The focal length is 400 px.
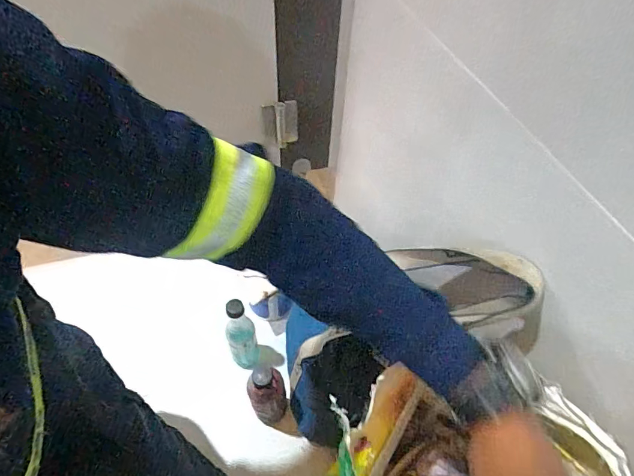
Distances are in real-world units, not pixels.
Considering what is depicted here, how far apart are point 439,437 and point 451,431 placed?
17 millimetres

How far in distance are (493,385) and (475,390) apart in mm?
13

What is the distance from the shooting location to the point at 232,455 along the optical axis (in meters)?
0.720

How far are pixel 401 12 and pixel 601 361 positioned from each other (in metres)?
0.434

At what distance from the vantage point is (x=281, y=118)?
0.837m

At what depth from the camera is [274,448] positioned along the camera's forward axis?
0.734 meters

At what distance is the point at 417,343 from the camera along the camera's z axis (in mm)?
365

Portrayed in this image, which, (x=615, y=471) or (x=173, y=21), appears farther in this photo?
(x=173, y=21)

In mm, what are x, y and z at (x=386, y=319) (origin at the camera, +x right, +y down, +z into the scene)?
(63, 74, 365)

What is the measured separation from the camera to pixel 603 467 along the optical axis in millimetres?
341

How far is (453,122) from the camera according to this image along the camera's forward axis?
20.04 inches

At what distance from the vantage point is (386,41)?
55.4 cm

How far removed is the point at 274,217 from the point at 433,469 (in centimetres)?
39.1

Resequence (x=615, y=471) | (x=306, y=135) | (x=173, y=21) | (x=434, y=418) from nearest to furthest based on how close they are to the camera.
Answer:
(x=615, y=471) < (x=434, y=418) < (x=173, y=21) < (x=306, y=135)

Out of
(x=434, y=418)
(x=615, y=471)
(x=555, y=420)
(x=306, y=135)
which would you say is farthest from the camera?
(x=306, y=135)

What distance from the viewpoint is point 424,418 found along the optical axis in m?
0.525

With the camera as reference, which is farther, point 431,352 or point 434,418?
point 434,418

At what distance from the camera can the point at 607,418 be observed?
0.348 metres

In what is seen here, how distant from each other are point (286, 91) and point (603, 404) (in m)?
0.679

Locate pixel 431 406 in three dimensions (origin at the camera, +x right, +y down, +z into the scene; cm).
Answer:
(15.1, 22.2, 52.6)

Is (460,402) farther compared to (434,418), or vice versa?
(434,418)

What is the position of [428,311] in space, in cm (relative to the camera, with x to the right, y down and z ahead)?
(9.9, 6.5, 35.4)
